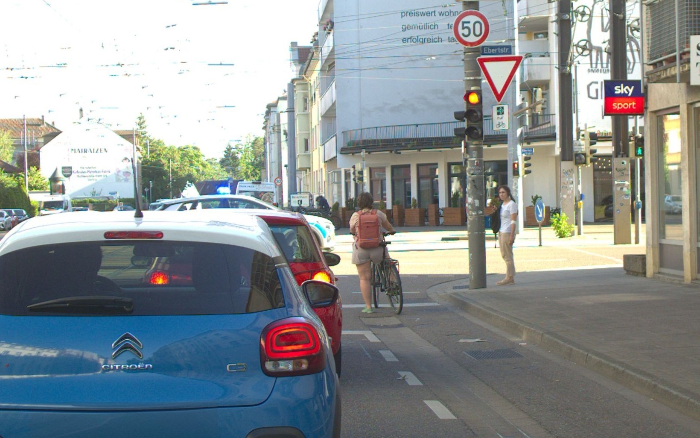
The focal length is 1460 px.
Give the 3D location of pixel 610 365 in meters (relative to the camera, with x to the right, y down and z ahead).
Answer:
(2.24, 1.25, 12.63)

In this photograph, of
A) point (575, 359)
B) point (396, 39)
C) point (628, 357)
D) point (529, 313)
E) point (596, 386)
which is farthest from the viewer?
point (396, 39)

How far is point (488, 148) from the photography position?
69187mm

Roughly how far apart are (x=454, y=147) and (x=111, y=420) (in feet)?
203

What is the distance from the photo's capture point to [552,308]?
1827 cm

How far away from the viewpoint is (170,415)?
5.53 m

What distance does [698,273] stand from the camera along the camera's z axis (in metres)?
21.4

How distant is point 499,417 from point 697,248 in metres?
11.4

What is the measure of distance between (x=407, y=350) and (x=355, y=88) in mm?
59016

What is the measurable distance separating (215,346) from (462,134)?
6908 centimetres

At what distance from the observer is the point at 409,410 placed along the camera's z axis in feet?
35.8

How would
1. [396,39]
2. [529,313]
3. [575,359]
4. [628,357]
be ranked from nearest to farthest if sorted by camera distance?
[628,357], [575,359], [529,313], [396,39]

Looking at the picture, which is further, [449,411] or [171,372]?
[449,411]

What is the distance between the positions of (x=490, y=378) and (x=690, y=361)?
5.62 ft

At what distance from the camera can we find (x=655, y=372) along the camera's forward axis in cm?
1178

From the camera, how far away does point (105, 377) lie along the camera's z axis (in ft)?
18.3

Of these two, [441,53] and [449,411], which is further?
[441,53]

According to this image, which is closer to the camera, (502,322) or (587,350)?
(587,350)

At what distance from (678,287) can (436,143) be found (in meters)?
46.7

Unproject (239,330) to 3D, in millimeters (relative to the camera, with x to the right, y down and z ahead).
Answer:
(-432, 433, 5699)

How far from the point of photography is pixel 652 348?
44.3 feet

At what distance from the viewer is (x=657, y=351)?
520 inches

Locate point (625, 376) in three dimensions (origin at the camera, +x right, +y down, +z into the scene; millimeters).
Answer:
(2260, 1282, 11990)
